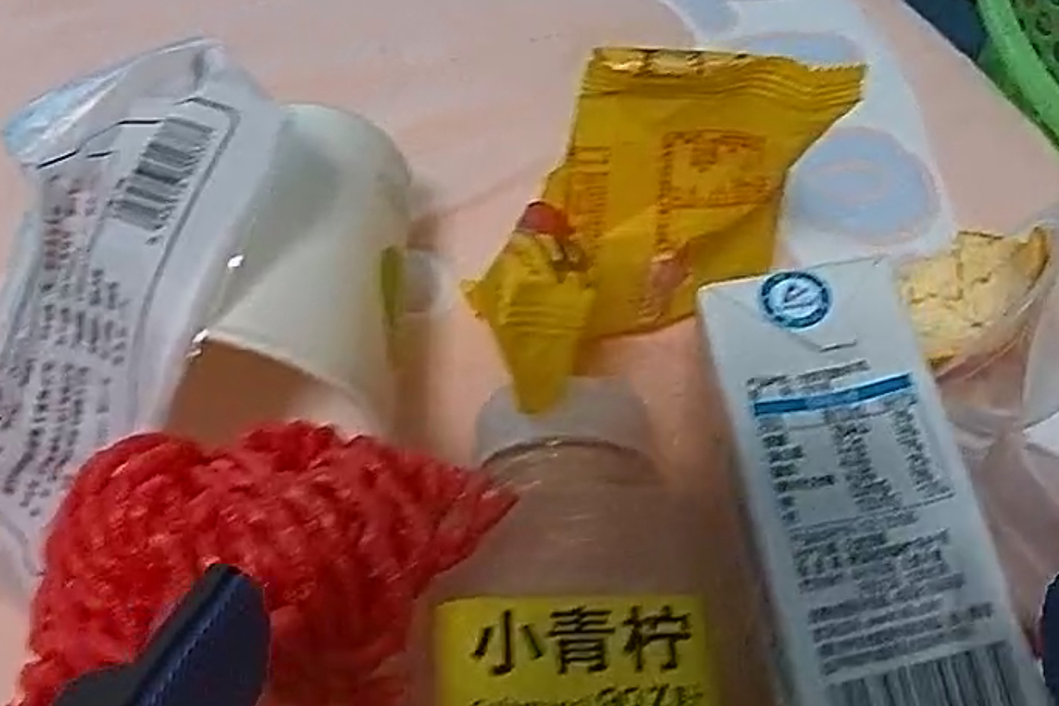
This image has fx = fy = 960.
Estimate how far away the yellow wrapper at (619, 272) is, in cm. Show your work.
Real size ≈ 8.3 cm
Opposite edges: (545, 407), (739, 55)
Size in the image = √((739 - 545)² + (407 - 55)²) = 402 px
Depth = focal length × real size / size in the image = 960 × 8.3 / 402 = 19.8 cm
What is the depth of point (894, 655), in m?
0.145
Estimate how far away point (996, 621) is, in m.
0.147
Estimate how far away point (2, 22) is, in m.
0.313
